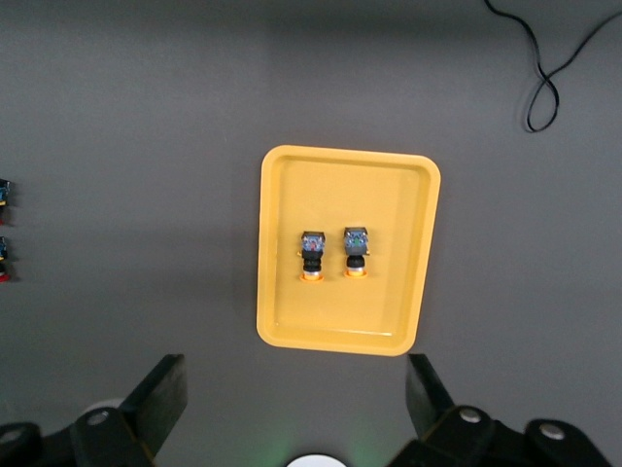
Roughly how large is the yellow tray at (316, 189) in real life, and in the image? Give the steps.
Physical size ~ 33.2 cm
Edges: (336, 350), (352, 151)
Size in pixels = sqrt((352 - 336)**2 + (350 - 151)**2) = 200 px
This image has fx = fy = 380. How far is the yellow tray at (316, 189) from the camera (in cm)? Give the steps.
Depth = focal length * physical size / size in pixels = 380 * 33.2 / 200 = 63.1 cm
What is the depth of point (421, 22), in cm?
52.4
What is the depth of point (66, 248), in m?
0.640
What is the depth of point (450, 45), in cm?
52.9
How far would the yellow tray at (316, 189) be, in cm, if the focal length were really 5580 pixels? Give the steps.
Depth = focal length * physical size / size in pixels = 5580 * 33.2 / 200 = 926.3 cm
